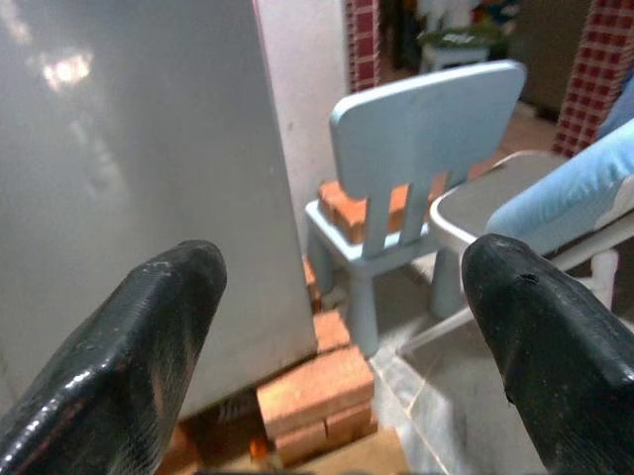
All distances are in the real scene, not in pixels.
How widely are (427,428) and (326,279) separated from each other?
458 mm

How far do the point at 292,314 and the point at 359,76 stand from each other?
0.589 m

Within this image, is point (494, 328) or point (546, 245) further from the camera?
point (546, 245)

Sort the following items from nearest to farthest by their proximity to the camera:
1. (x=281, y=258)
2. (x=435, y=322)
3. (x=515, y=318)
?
(x=515, y=318) → (x=281, y=258) → (x=435, y=322)

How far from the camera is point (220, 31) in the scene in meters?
0.415

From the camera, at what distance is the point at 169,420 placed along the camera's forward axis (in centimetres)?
7.3

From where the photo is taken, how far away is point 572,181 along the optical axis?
46.3 cm

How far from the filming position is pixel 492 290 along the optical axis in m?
0.084

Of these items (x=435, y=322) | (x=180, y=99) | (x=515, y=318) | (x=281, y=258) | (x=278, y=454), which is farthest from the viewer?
(x=435, y=322)

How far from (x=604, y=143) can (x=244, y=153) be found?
1.358 feet

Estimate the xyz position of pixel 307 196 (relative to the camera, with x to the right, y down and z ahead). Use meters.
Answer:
(-0.032, -0.113, 1.085)

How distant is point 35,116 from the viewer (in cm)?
38.1

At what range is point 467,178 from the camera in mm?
811

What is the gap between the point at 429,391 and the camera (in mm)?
911

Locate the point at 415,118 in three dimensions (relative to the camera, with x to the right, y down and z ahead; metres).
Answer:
(0.156, -0.196, 0.653)

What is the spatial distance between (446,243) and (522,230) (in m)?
0.196

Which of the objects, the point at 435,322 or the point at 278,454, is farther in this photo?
the point at 435,322

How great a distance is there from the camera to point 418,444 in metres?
0.824

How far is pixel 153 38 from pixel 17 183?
19.9 cm

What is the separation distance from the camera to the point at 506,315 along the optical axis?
0.078m

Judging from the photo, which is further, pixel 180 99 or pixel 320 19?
pixel 320 19

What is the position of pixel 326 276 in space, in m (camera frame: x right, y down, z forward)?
(0.019, 0.107, 1.132)

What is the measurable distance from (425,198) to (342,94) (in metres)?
0.357
